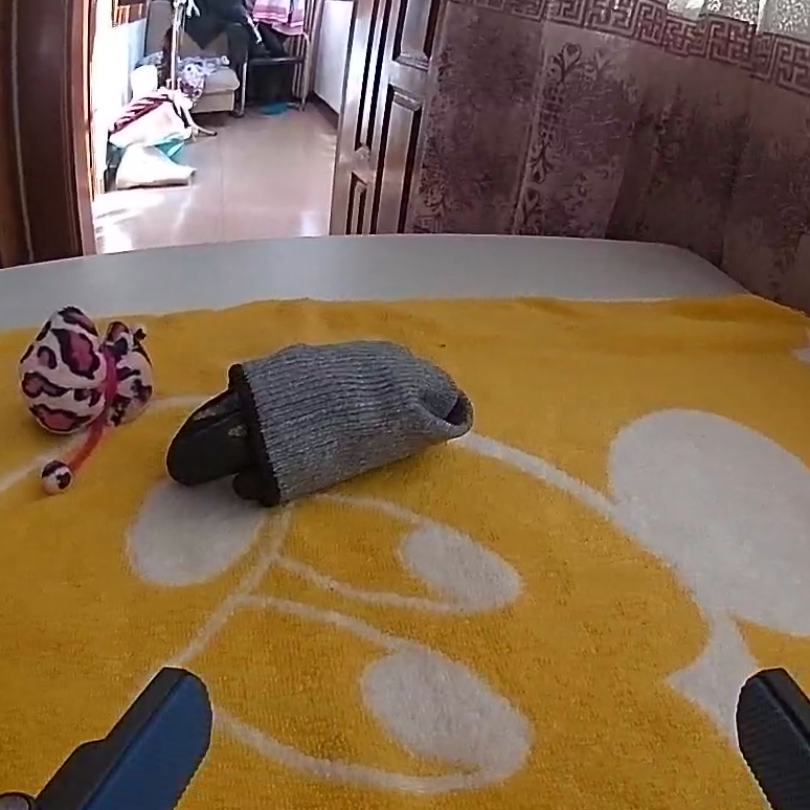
> When swapping the grey sock at (343,409) and the leopard-print plush toy, which object travels toward the right of the frame: the leopard-print plush toy or the grey sock at (343,409)?
the leopard-print plush toy
> For a person standing where the camera is and facing the same way, which hand, right or left, is farther from the leopard-print plush toy?
right
